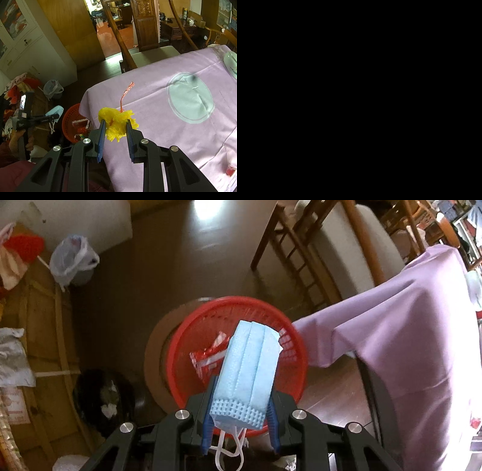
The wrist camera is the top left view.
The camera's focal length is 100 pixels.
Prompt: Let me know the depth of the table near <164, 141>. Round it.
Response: About 19cm.

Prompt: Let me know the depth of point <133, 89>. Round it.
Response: About 26cm.

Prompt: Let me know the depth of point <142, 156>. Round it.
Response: About 6cm.

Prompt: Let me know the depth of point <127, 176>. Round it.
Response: About 16cm.

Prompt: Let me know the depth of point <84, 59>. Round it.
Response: About 153cm.

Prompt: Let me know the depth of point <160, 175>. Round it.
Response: About 4cm.

